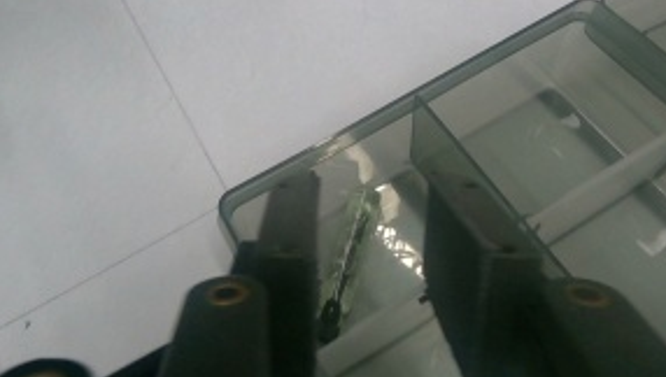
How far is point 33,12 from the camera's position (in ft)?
0.773

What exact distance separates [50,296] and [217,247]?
2.36 inches

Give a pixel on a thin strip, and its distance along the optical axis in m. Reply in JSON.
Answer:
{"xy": [350, 238], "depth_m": 0.165}

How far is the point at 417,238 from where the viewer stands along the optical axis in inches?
6.62

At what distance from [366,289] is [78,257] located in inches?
4.04

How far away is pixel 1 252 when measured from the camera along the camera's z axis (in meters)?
0.181

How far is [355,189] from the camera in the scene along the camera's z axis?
17.2 cm

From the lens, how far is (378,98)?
19.6 centimetres

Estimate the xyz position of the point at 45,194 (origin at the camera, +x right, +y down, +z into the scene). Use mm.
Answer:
(-110, 2, 190)

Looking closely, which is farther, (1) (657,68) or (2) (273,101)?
(2) (273,101)

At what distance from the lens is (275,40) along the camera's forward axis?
213 millimetres

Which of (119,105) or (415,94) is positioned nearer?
(415,94)

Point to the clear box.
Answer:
(578,168)

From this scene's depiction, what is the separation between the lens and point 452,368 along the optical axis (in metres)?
0.148

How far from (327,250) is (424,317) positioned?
0.038 m

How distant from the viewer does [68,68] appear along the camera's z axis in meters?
0.218

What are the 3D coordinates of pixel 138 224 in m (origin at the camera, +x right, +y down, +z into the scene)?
(-0.070, 0.013, 0.181)

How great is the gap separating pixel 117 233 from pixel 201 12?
106mm

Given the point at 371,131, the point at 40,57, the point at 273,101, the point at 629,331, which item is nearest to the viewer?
the point at 629,331
